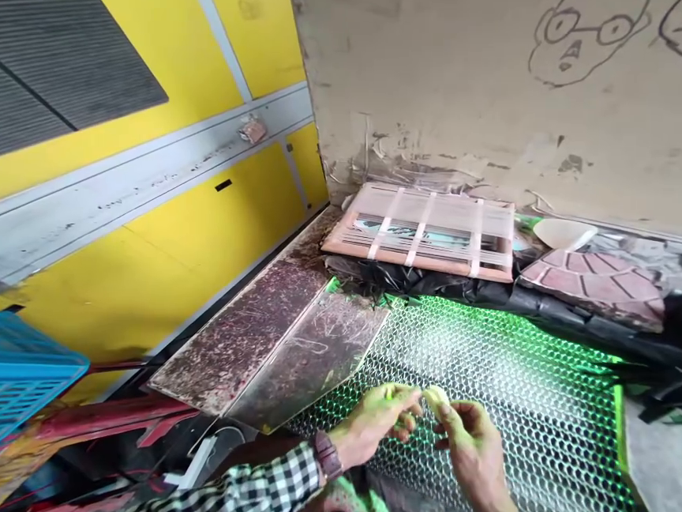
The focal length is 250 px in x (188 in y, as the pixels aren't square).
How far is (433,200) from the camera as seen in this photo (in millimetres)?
474

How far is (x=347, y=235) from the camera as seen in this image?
42.3cm

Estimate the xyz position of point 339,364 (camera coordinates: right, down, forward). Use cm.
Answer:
(-0.1, 25.9, 42.6)

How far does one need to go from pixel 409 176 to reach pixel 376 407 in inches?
20.80

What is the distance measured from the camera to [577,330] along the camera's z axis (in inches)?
12.35

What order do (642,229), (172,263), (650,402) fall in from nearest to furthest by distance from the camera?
(650,402) < (642,229) < (172,263)

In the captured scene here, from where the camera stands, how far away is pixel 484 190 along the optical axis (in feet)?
1.534

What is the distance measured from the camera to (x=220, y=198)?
1.125 m

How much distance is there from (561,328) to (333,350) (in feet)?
1.242

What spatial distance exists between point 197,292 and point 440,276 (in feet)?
4.175

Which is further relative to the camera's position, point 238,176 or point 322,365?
point 238,176

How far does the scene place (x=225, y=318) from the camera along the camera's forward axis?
1.632 feet

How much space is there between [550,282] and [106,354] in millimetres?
1437

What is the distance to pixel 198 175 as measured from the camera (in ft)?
3.213

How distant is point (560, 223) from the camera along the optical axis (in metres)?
0.385

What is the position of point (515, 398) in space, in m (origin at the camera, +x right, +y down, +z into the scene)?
(0.306, 0.330, 0.371)

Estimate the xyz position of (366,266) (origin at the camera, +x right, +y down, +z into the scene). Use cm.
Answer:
(4.5, 2.5, 41.8)

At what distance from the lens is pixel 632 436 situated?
0.288 metres

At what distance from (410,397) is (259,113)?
1337mm

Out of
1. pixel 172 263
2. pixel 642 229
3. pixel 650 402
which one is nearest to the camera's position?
pixel 650 402

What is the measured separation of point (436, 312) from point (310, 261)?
0.319 m

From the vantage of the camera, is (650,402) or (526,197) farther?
(526,197)

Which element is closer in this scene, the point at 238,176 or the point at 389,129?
the point at 389,129
